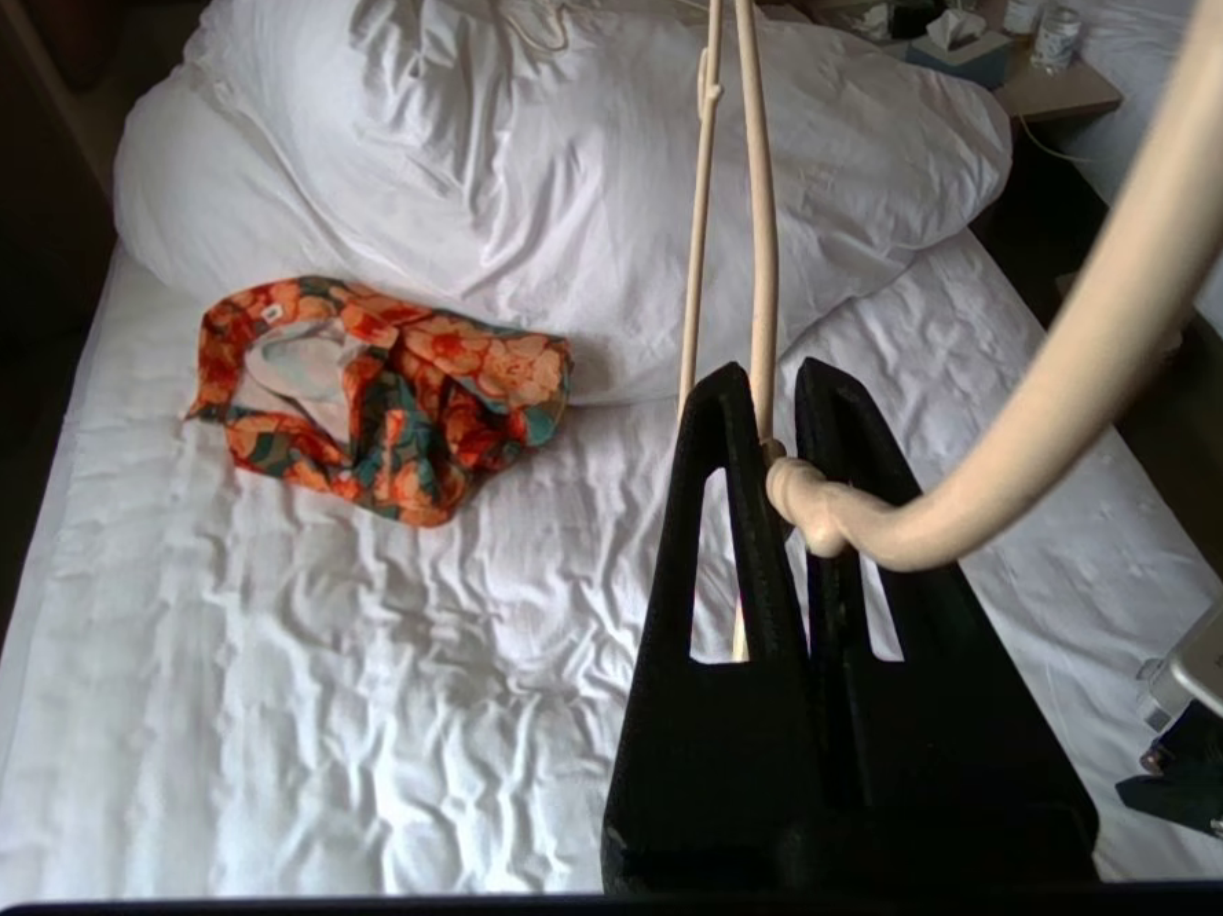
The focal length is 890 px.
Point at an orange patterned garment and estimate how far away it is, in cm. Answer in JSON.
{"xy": [381, 398], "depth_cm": 92.0}
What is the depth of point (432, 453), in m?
0.913
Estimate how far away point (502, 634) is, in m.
0.859
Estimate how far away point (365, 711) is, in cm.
80.6
